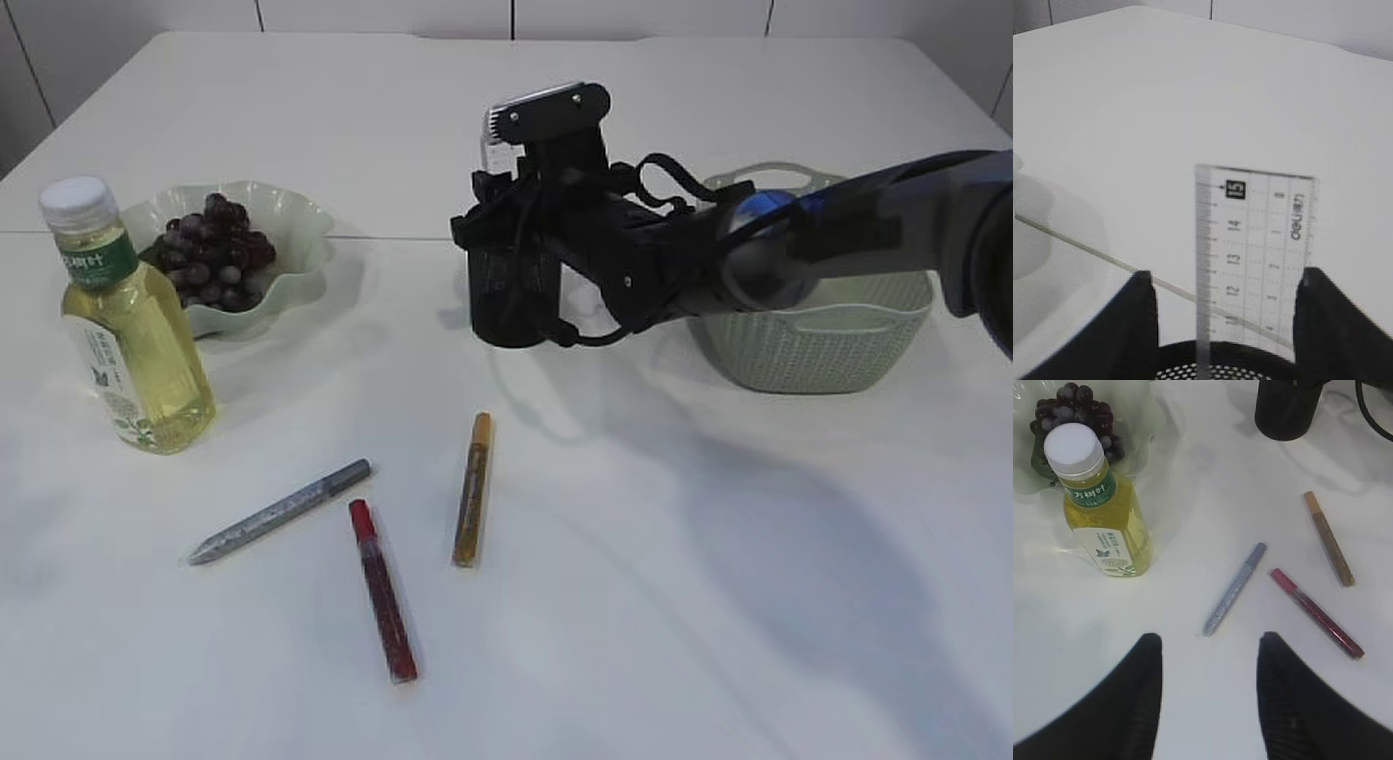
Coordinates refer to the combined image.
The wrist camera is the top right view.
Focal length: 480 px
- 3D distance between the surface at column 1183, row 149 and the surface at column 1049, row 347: 231 mm
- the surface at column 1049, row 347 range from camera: 261 mm
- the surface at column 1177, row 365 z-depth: 139 mm
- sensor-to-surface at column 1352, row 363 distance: 76 mm
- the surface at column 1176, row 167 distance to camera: 419 mm
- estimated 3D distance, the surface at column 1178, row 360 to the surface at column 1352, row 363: 73 mm
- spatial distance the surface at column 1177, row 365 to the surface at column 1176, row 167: 289 mm
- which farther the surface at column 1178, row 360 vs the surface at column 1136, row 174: the surface at column 1136, row 174
